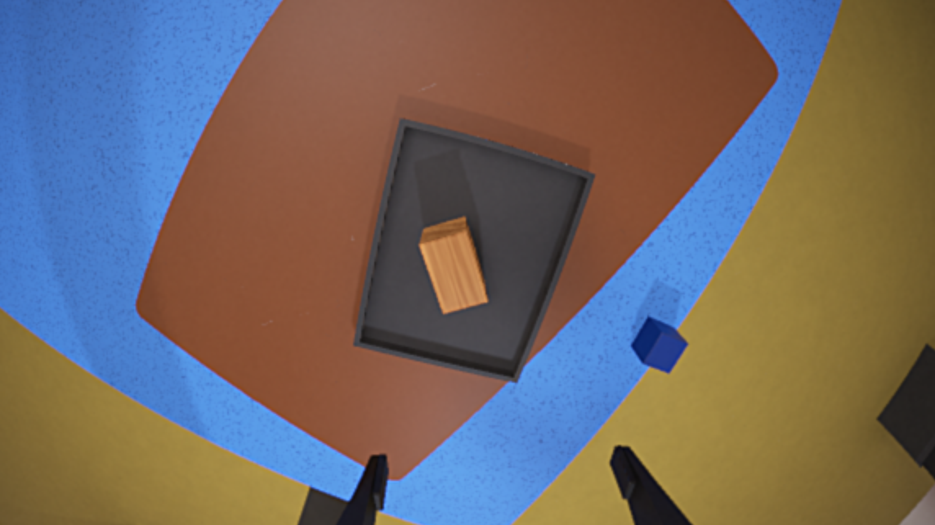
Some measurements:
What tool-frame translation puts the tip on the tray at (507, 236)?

16 mm right, 29 mm up, 136 mm forward

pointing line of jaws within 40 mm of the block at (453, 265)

yes

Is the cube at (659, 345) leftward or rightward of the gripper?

right

